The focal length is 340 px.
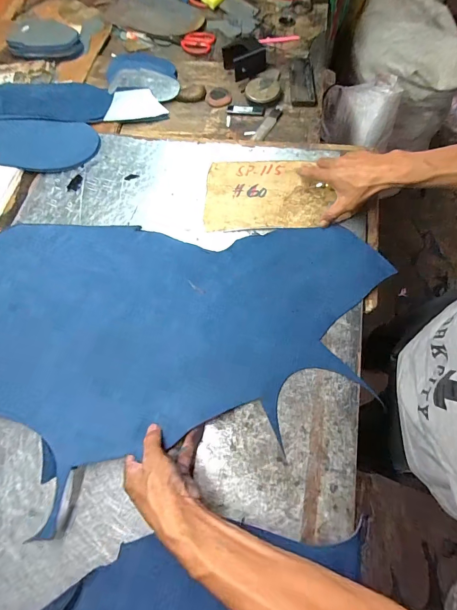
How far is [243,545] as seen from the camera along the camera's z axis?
0.369m

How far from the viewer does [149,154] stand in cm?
64.9

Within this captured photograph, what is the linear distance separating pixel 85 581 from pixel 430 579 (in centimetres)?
119.2

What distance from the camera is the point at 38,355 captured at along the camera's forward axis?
0.545 metres

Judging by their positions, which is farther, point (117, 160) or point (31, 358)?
point (117, 160)

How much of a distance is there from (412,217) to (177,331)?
4.481ft

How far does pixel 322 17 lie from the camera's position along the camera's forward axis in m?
0.791

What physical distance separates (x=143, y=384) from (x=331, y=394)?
0.263m

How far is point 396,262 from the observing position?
4.863ft

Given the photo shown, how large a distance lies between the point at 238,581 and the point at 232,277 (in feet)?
1.175

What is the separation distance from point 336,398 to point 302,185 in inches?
13.84

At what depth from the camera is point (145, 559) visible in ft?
1.544

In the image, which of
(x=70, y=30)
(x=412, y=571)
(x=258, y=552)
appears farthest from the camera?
(x=412, y=571)

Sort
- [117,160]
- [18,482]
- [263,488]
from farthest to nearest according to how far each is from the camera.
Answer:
[117,160] > [18,482] > [263,488]

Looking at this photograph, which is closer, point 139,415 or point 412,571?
point 139,415

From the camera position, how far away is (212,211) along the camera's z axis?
585 millimetres

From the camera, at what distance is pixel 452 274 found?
4.660ft

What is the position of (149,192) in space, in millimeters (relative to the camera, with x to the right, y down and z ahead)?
(-144, -219, 625)

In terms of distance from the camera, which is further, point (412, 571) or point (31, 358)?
point (412, 571)

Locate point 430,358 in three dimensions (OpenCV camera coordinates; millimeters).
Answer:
(264, 63, 429)

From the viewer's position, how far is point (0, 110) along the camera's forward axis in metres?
0.690

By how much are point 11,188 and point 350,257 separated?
2.104 feet

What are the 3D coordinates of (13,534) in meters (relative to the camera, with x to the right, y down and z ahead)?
(-0.257, 0.270, 0.498)
